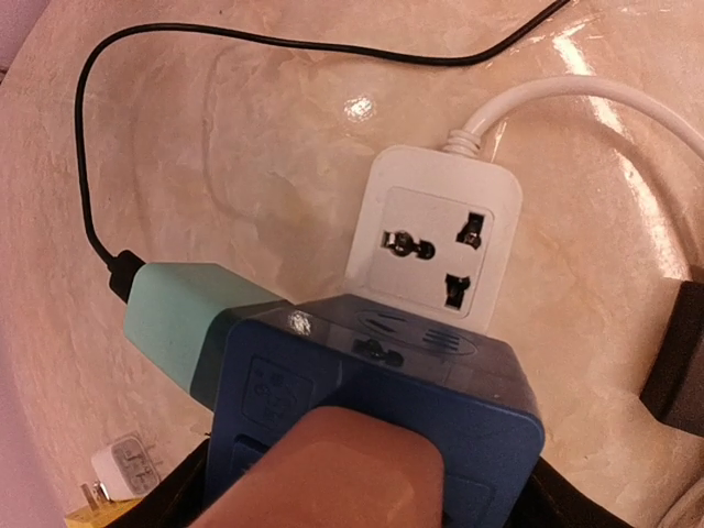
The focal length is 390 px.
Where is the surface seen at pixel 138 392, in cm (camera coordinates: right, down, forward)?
(-14.3, 8.5, 22.3)

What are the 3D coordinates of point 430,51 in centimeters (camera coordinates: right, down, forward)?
(3.3, -9.0, 14.5)

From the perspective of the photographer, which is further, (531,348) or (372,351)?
(531,348)

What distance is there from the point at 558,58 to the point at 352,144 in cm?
9.4

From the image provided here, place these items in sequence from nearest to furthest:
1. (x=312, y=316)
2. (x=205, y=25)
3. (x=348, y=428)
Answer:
(x=348, y=428) → (x=312, y=316) → (x=205, y=25)

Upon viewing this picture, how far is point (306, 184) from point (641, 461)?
0.619 ft

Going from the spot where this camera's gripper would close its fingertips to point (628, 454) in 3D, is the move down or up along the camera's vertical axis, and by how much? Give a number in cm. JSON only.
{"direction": "down", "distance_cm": 2.6}

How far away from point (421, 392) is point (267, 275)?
0.407 ft

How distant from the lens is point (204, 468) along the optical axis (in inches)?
3.08

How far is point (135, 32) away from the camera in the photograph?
223 millimetres

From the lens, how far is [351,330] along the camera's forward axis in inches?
3.34

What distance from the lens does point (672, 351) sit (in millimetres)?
101

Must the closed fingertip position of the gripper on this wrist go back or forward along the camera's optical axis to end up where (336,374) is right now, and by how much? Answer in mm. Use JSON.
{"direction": "back", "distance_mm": 24}

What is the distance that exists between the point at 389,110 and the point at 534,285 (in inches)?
3.56

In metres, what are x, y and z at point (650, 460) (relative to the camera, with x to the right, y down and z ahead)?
(0.122, 0.080, 0.112)

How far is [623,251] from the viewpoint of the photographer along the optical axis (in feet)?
0.39

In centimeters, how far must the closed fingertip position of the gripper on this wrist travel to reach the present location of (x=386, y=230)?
6.8

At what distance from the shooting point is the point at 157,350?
0.10 m

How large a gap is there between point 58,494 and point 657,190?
1.973 ft

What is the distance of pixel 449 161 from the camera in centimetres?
11.4

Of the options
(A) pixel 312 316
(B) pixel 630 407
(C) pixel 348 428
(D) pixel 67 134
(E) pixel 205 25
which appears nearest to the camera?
(C) pixel 348 428

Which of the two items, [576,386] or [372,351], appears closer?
[372,351]

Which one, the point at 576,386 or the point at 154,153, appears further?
the point at 154,153

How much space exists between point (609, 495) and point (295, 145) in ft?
0.69

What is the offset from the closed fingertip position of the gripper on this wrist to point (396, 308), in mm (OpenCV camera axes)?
(12, -37, 26)

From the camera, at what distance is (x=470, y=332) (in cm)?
11.2

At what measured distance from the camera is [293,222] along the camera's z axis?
0.561ft
